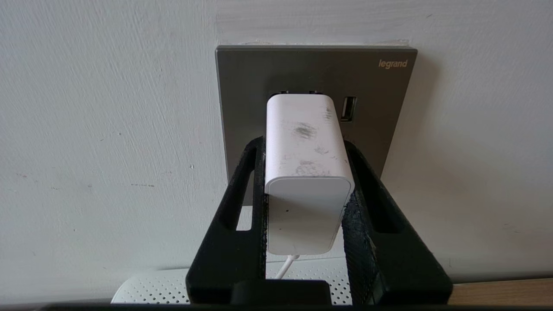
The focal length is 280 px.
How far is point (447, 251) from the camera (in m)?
0.218
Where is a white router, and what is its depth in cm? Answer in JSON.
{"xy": [155, 287], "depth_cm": 19.7}
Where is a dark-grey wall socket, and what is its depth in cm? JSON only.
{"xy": [251, 86], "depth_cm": 12.5}
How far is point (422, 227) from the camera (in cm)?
19.9
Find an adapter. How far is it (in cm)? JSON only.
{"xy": [308, 181], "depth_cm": 9.4}
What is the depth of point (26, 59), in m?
0.120
